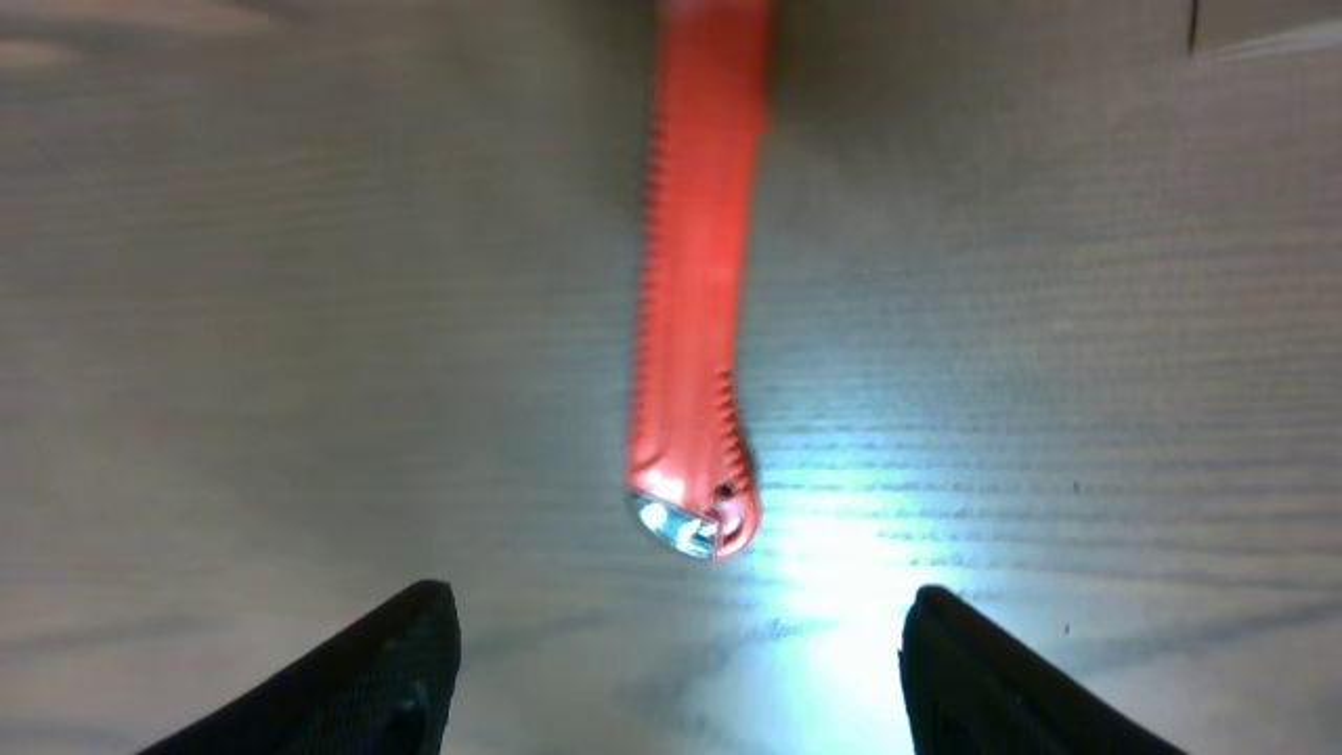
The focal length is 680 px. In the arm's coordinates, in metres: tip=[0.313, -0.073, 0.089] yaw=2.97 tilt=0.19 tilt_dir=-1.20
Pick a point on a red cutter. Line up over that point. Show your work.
Red cutter: at (693, 470)
Where the gripper would land: (708, 398)
Error right in the picture ≈ -0.004 m
Error up in the picture ≈ -0.022 m
Picture right, in the arm's axes = (cos(yaw), sin(yaw)) = (cos(2.97), sin(2.97)) = (-0.985, 0.171)
Picture up, in the arm's axes = (-sin(yaw), cos(yaw)) = (-0.171, -0.985)
Move = error right * picture right + error up * picture up = -0.004 * (-0.985, 0.171) + (-0.022) * (-0.171, -0.985) = (0.008, 0.021) m
New position = tip + move = (0.313, -0.073) + (0.008, 0.021) = (0.321, -0.052) m
Length of the move = sqrt(0.008^2 + 0.021^2) = 0.022 m
Lined up before moving (within 0.02 m)? 0.022 >= 0.02, so no
